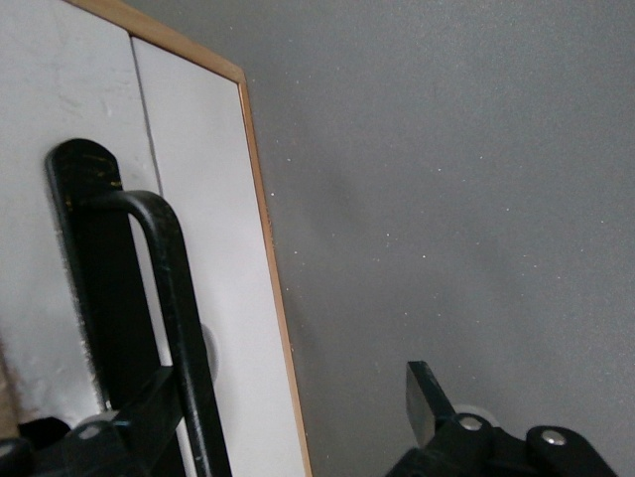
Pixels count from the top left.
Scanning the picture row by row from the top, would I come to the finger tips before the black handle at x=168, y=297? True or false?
False.
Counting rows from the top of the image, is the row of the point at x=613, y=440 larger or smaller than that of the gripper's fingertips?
Larger.
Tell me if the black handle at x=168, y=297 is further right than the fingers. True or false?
False.
